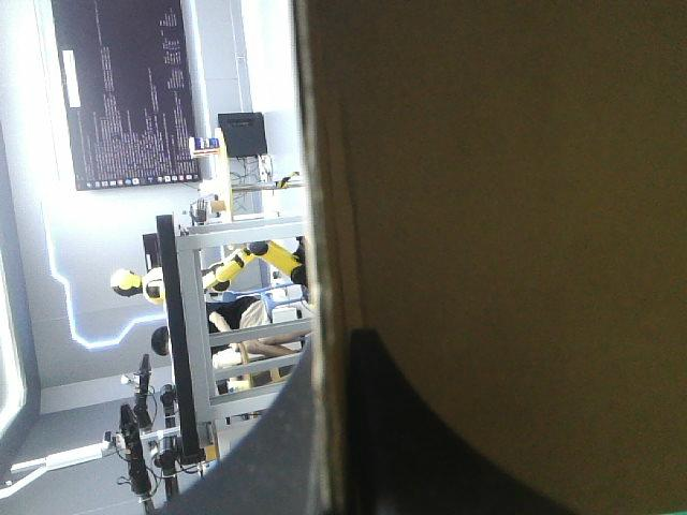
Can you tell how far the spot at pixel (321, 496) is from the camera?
The depth is 6 cm.

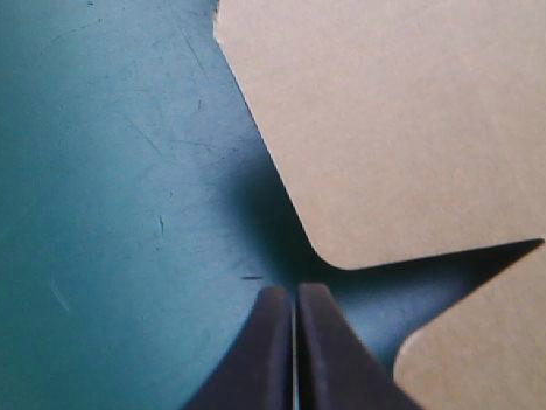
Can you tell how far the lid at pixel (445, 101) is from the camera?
The depth is 21 cm.

